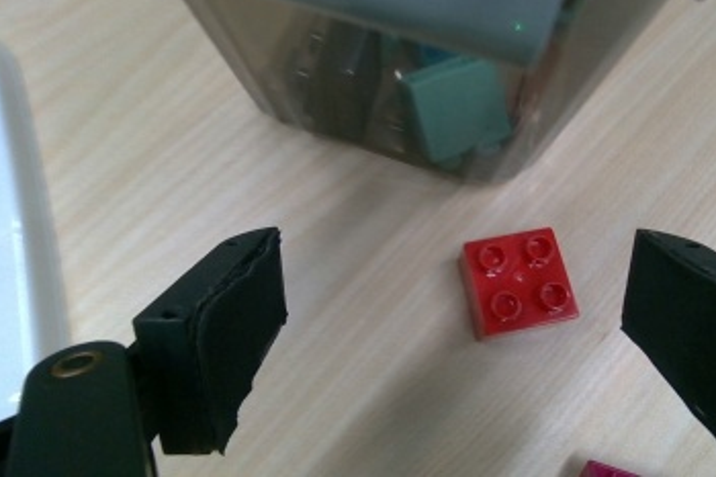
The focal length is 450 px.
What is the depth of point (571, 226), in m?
0.174
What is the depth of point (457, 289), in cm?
16.5
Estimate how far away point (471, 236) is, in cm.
17.2
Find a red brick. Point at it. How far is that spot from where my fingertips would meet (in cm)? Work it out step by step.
Where the fingertips would meet: pixel (452, 260), depth ≈ 11.4 cm
Red brick: pixel (518, 283), depth ≈ 14.7 cm
Ahead = object depth − fingertip depth = 14.7 − 11.4 = 3.3 cm
Right of the fingertips ≈ 2.5 cm
Down from the fingertips ≈ 1.0 cm
Total distance = √(ahead² + right² + down²) = √(3.3² + 2.5² + 1.0²) = 4.3 cm
